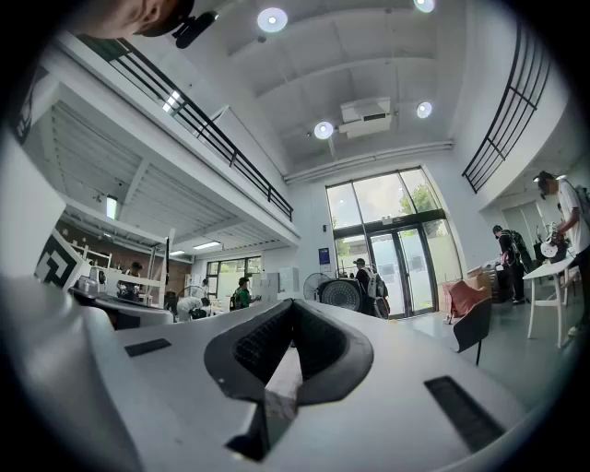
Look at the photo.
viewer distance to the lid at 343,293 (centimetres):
78
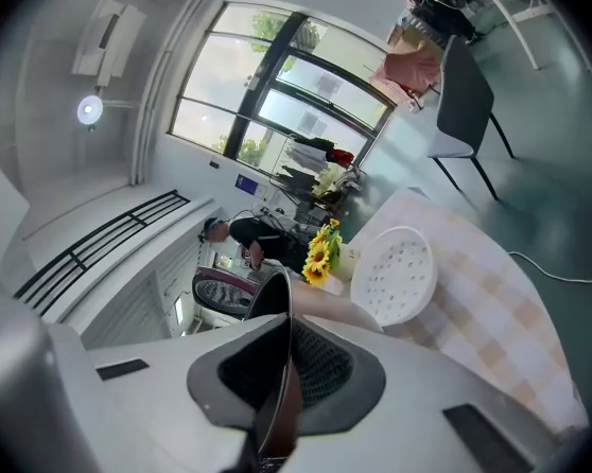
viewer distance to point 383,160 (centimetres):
217
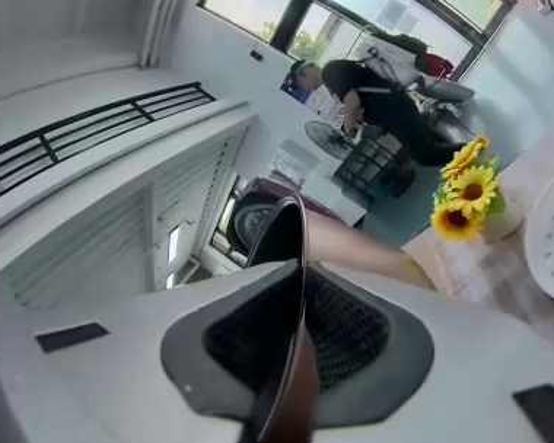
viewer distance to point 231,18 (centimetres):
255
